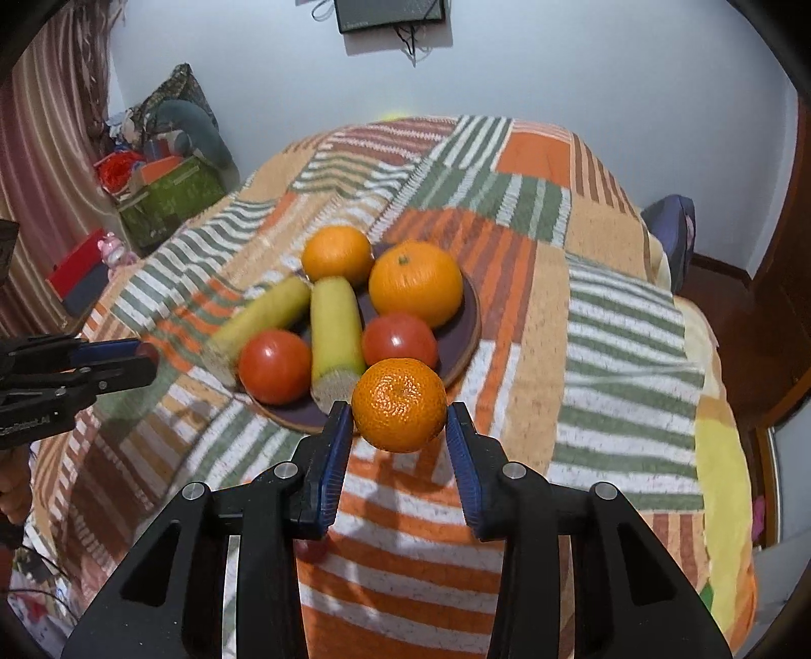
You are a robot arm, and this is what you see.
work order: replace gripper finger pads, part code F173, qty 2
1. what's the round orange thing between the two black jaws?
it's a small citrus fruit, like a mandarin.
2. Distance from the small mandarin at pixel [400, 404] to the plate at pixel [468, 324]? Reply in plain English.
The estimated distance from the small mandarin at pixel [400, 404] to the plate at pixel [468, 324] is 12.3 centimeters.
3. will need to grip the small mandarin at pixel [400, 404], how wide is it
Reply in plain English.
For the small mandarin at pixel [400, 404], the width is 3.6 centimeters.
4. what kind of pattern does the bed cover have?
it has a patchwork pattern of striped and plain blocks.
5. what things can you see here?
there's a plate with oranges, tomatoes and green-yellow vegetable pieces, a small orange fruit held in gripper jaws, a patchwork bed cover, a curtain and some clutter in the corner.
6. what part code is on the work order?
F173
